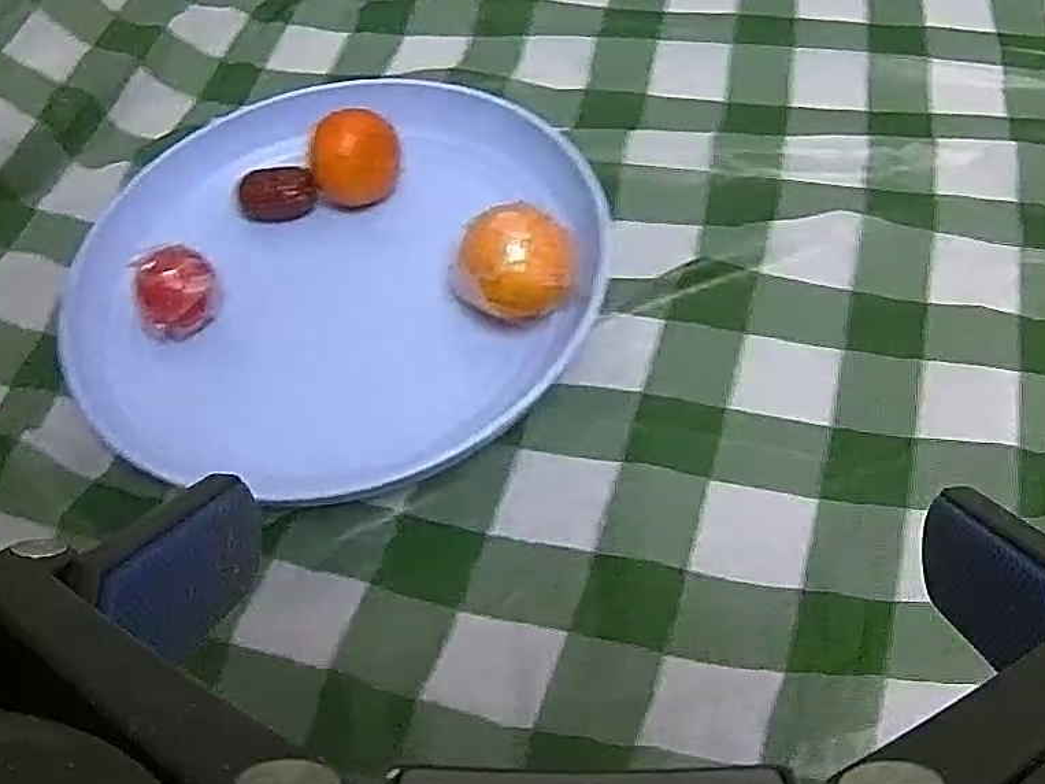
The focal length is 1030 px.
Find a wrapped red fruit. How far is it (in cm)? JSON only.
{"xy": [177, 292], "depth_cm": 33.6}
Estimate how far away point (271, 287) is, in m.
0.365
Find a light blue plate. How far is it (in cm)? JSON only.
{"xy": [329, 413], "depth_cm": 32.4}
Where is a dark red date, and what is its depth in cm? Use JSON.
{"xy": [277, 193], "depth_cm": 38.1}
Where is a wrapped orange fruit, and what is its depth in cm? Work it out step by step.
Location: (517, 261)
Endpoints: (454, 264), (582, 264)
Apparent size = 582 − 454 = 128 px
Actual size ≈ 4.2 cm
Depth = focal length × actual size ÷ apparent size = 1030 × 4.2 ÷ 128 = 33.8 cm
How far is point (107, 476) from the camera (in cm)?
30.4
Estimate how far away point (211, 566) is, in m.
0.108
